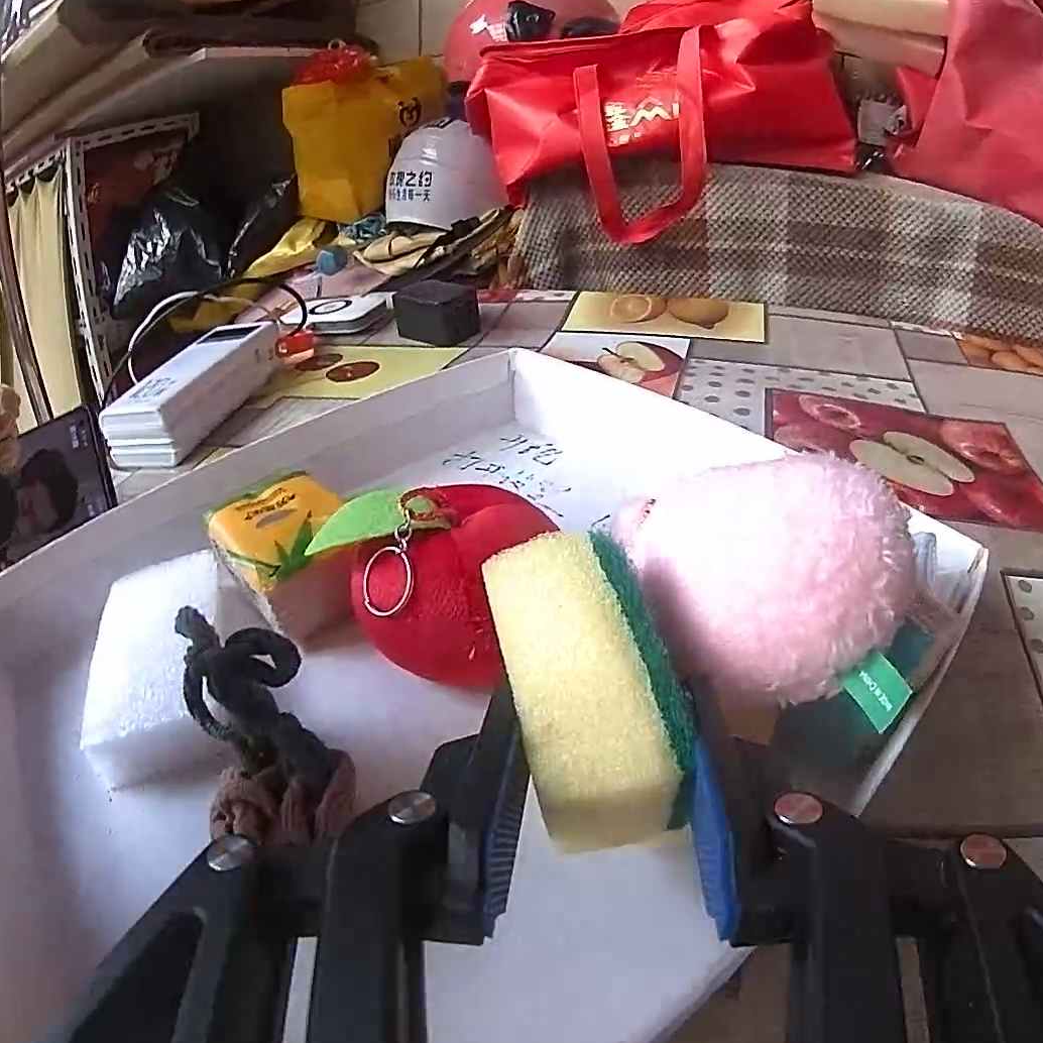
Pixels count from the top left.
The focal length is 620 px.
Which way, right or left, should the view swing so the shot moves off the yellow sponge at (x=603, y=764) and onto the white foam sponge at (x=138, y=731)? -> left
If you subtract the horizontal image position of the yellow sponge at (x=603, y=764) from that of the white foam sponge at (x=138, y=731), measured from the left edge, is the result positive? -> no
